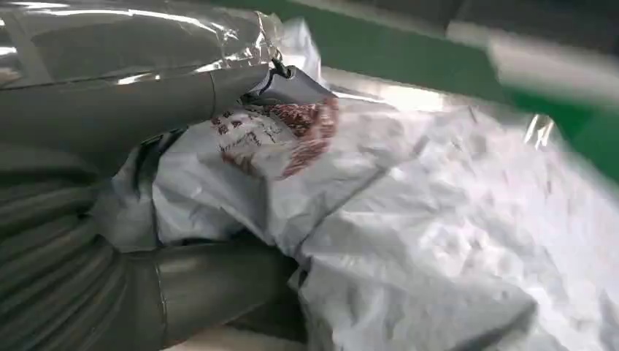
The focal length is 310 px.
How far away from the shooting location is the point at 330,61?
18.49 inches
